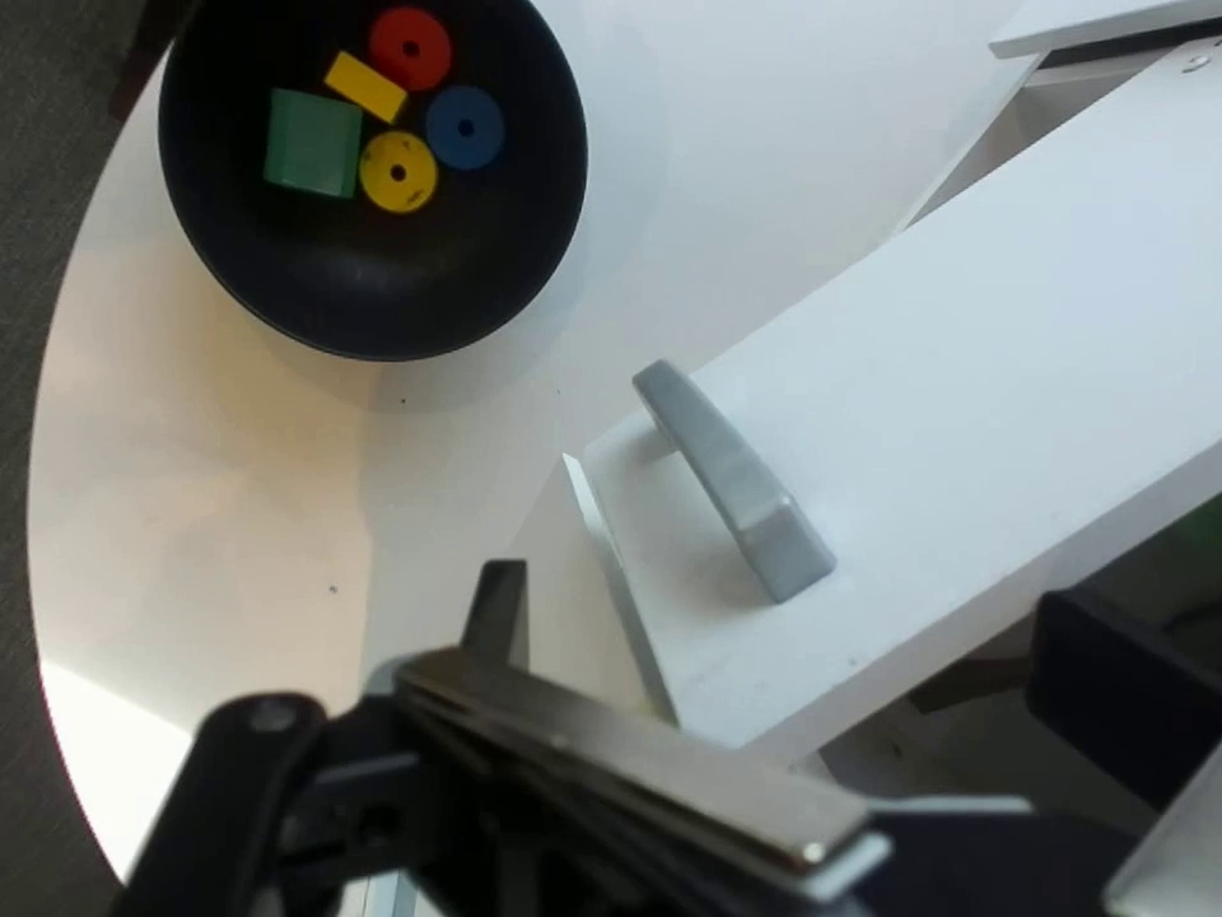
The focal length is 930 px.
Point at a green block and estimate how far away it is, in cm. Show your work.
Location: (312, 144)
Edge pixels: (306, 191), (318, 95)
Apparent span = √((318 − 306)² + (191 − 95)²) = 97 px
Real span ≈ 4.0 cm
Depth = focal length × real span ÷ apparent span = 930 × 4.0 ÷ 97 = 38.4 cm
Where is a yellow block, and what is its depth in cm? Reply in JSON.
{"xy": [365, 87], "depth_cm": 39.9}
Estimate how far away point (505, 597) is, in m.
0.145
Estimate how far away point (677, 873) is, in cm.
7.7
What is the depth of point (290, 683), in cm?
52.7
